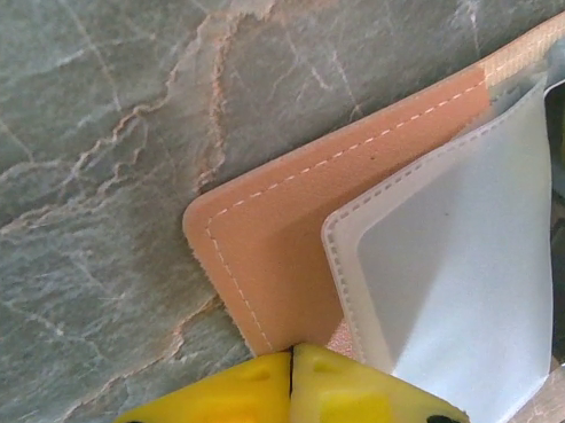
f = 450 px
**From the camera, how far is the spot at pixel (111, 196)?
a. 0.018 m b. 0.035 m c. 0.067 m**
c.

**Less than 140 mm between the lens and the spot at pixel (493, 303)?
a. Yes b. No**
a.

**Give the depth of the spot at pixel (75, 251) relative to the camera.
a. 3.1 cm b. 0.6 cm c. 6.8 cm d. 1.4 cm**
c.

